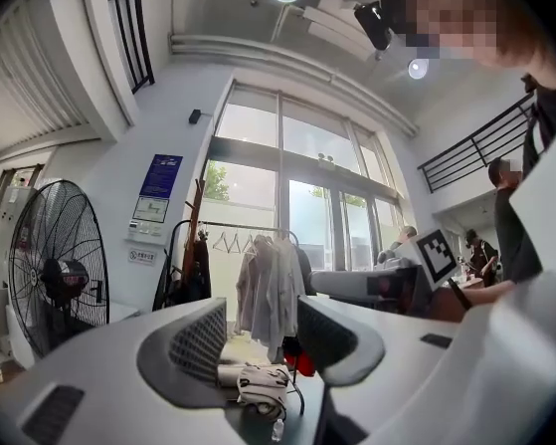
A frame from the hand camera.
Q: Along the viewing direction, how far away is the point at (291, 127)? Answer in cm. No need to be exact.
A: 246 cm
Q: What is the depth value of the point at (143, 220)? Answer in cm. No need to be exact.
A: 96 cm
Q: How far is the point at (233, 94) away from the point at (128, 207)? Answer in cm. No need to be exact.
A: 272 cm
